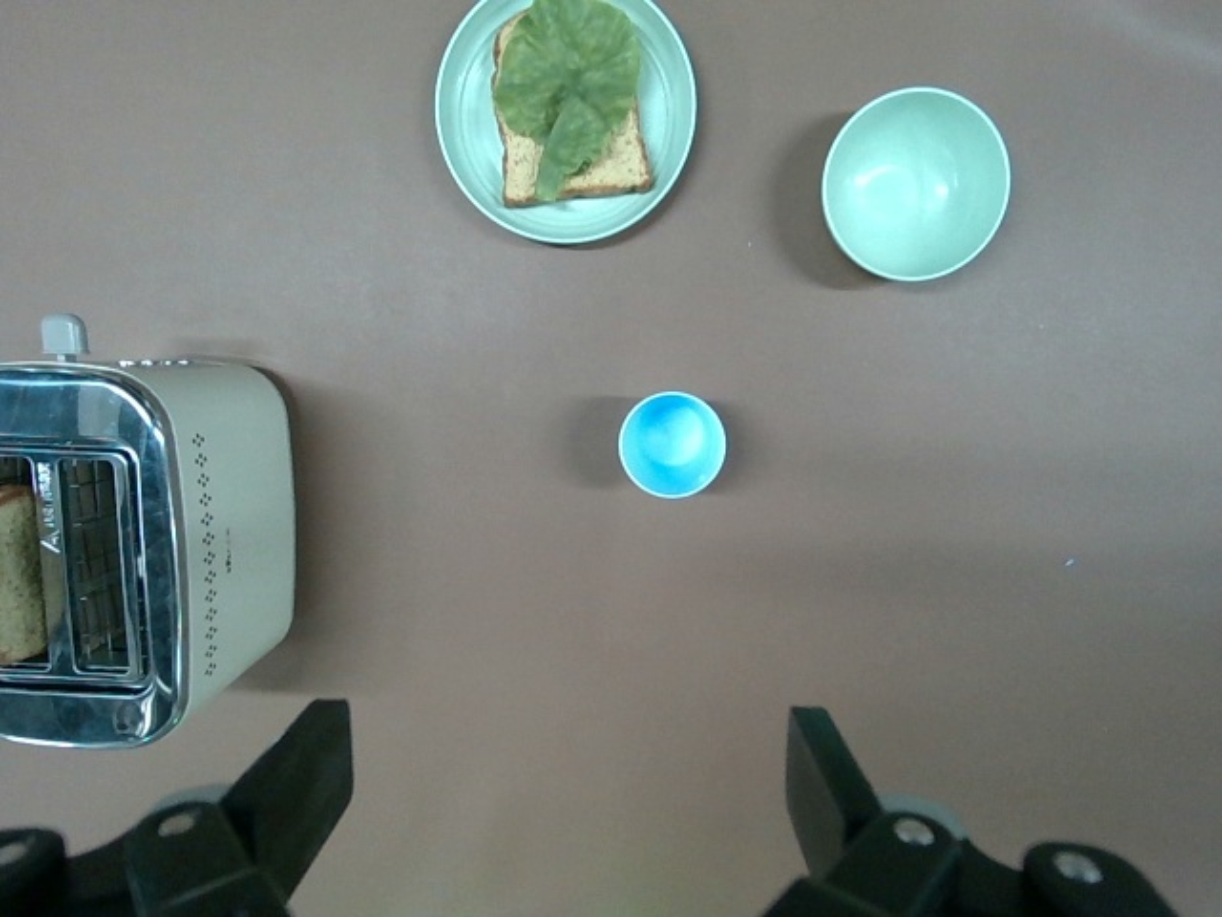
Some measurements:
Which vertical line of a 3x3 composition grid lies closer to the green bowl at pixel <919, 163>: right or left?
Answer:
right
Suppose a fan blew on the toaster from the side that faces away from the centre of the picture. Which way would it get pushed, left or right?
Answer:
right
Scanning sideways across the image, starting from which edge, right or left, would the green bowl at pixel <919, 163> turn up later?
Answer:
left
